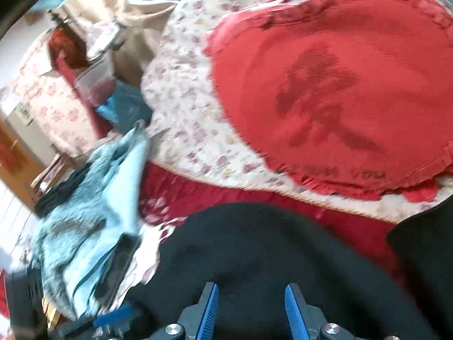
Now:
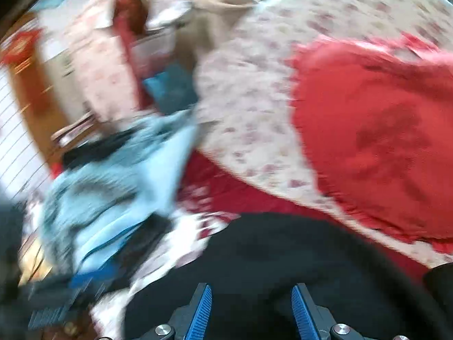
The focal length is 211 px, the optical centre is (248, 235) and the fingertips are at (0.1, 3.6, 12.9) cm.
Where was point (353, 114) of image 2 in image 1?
[266, 80]
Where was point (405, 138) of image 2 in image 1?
[326, 84]
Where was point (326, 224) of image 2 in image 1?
[268, 204]
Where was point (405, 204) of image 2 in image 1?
[354, 158]
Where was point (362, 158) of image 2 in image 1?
[290, 123]
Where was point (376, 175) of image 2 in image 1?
[311, 135]
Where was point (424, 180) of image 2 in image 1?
[365, 125]
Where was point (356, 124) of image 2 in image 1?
[272, 89]
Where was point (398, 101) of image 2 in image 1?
[305, 48]
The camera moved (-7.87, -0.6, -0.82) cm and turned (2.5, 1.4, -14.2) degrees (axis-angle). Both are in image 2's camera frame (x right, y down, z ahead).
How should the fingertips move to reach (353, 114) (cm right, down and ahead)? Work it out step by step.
In image 1: (266, 80)
Lens distortion: too large to triangulate
Depth ≈ 21.7 cm
Right of the camera ≈ 13.8 cm
Down from the camera ≈ -15.9 cm
From the fingertips = (right, down, depth) − fingertips = (13.8, -15.9, 21.7) − (0.1, 3.6, 12.9) = (13.7, -19.5, 8.8) cm
Between the fingers? no
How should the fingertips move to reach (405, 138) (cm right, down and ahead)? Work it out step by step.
In image 1: (326, 84)
Lens distortion: too large to triangulate
Depth ≈ 18.0 cm
Right of the camera ≈ 18.9 cm
Down from the camera ≈ -11.7 cm
From the fingertips = (right, down, depth) − fingertips = (18.9, -11.7, 18.0) − (0.1, 3.6, 12.9) = (18.8, -15.3, 5.1) cm
Between the fingers? no
